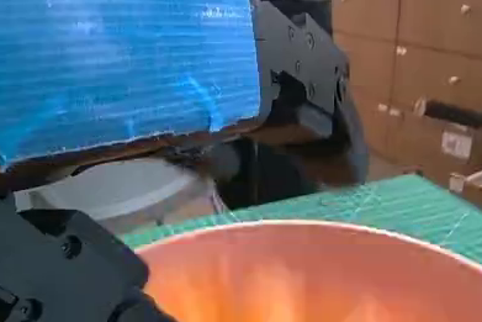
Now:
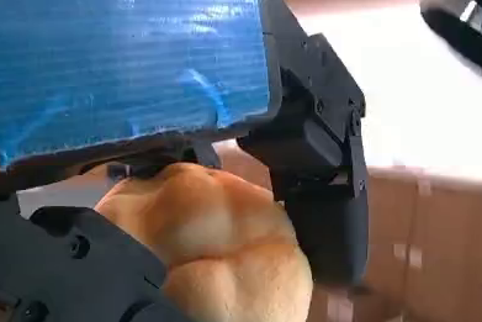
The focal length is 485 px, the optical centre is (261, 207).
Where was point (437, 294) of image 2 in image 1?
out of view
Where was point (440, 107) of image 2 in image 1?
out of view
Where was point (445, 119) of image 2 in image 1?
out of view
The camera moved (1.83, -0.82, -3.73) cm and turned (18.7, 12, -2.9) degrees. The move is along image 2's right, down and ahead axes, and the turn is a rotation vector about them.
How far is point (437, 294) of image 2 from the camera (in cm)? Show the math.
Same point in image 1: out of view, so can't triangulate
Depth by eye ~ 171.4 cm
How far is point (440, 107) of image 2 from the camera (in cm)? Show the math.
Same point in image 1: out of view, so can't triangulate
Depth by eye ~ 196.2 cm
